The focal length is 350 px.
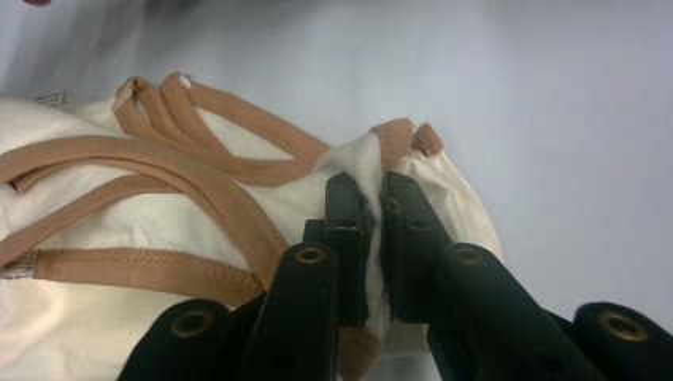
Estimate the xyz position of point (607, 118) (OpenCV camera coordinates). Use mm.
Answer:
(98, -26, 124)

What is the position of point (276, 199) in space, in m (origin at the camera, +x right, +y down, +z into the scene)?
(-0.021, 0.003, 0.121)

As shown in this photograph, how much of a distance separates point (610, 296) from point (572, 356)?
82mm

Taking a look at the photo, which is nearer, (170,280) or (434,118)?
(170,280)

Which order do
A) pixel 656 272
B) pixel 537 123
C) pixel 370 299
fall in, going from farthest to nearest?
pixel 537 123 → pixel 656 272 → pixel 370 299

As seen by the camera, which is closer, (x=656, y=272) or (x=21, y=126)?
(x=656, y=272)

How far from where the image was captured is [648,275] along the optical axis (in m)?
0.108

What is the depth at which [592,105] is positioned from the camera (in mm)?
126

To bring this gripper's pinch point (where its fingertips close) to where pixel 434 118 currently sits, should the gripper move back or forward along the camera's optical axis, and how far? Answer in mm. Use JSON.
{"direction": "forward", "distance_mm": 23}

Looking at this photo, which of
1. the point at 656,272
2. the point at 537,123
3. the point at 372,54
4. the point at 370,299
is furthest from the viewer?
the point at 372,54

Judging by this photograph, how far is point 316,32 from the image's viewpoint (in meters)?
0.159

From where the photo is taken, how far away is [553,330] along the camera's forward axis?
0.170ft

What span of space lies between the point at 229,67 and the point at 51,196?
8.9 centimetres

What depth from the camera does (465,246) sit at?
0.243ft

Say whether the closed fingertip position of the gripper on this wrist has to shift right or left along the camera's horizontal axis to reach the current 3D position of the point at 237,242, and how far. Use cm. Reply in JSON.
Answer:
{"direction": "left", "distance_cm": 4.0}

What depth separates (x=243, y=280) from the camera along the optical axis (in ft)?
0.325

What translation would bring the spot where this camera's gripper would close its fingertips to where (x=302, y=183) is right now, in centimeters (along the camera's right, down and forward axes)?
(-2.2, -1.0, 1.0)

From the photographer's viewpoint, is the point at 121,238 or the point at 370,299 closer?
the point at 370,299

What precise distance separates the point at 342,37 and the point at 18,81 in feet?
0.595

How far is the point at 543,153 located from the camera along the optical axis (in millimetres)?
125

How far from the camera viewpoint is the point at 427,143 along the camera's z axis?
0.122m

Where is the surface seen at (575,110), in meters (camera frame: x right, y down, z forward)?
(0.089, -0.030, 0.127)

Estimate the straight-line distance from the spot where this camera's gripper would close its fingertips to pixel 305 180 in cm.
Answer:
2.6

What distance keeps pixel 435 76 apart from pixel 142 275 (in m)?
0.128

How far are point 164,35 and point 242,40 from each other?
1.78 inches

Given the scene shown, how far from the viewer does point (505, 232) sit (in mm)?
119

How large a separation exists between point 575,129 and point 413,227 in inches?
3.56
